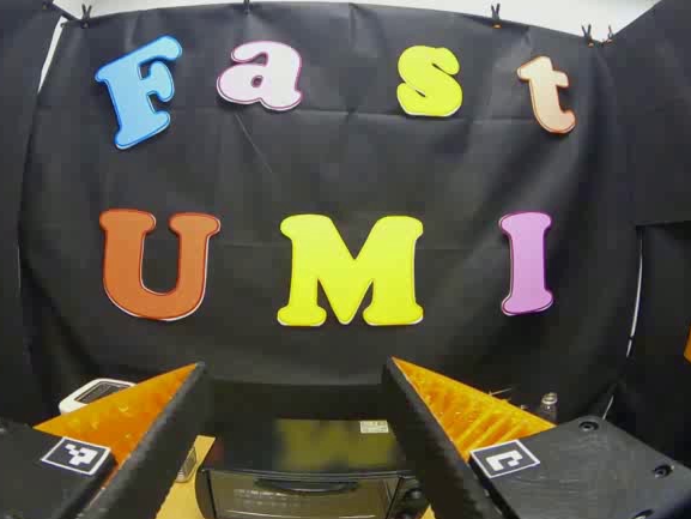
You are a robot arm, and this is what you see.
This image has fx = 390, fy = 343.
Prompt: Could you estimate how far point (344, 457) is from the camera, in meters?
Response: ~0.538 m.

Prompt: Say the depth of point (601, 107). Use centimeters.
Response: ~93.6 cm.

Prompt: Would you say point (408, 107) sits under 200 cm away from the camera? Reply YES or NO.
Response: YES.

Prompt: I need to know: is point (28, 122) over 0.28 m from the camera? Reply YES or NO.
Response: YES.

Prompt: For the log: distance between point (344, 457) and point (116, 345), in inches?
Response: ~25.4 in.

